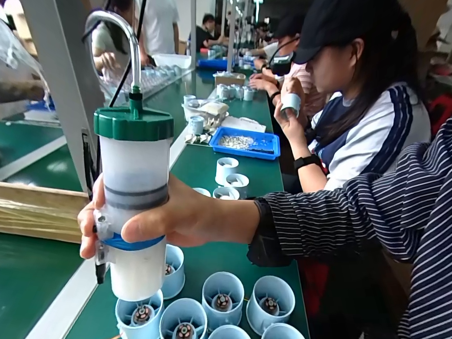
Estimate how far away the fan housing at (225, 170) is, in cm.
54.8
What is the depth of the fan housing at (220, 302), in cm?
28.8
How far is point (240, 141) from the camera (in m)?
0.724
